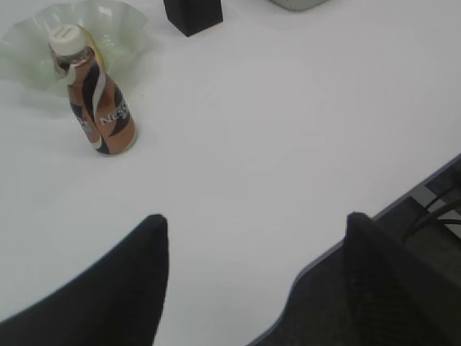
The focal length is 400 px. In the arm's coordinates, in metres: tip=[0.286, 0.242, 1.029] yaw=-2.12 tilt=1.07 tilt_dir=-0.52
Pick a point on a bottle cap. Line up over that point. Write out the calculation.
Bottle cap: pixel (66, 39)
Where the gripper would land: below the picture
Gap right in the picture ≈ -0.185 m
Gap up in the picture ≈ 0.270 m
Picture right, in the arm's axes = (cos(yaw), sin(yaw)) = (cos(-2.12), sin(-2.12)) = (-0.522, -0.853)
Picture up, in the arm's axes = (-sin(yaw), cos(yaw)) = (0.853, -0.522)
Move = gap right · picture right + gap up · picture up = -0.185 · (-0.522, -0.853) + 0.270 · (0.853, -0.522) = (0.327, 0.017) m
New position = tip + move = (0.286, 0.242) + (0.327, 0.017) = (0.613, 0.259) m
Length of the move = √(0.327² + 0.017²) = 0.327 m
Lined up already (within 0.02 m)? 0.327 ≥ 0.02, so no
